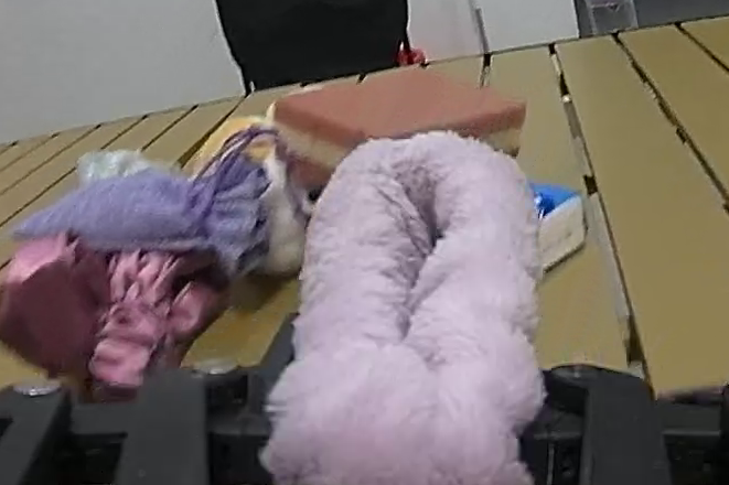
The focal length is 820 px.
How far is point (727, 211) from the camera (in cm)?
34.9
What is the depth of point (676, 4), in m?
3.432
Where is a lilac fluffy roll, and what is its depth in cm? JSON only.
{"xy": [407, 392], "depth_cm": 9.5}
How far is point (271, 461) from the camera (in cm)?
9.3
